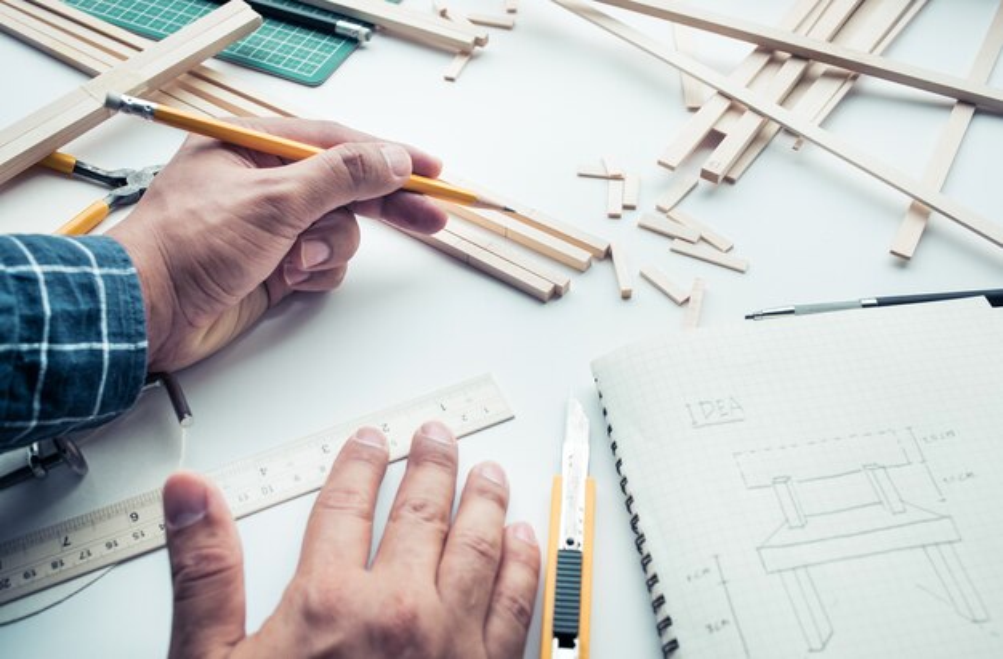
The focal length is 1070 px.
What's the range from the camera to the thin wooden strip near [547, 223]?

~51.4cm

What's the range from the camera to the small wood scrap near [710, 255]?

~50.6cm

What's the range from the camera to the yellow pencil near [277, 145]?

~47.5cm

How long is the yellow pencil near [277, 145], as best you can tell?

~18.5cm

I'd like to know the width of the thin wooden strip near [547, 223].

~0.8cm

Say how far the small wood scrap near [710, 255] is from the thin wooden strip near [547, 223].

~7.9cm

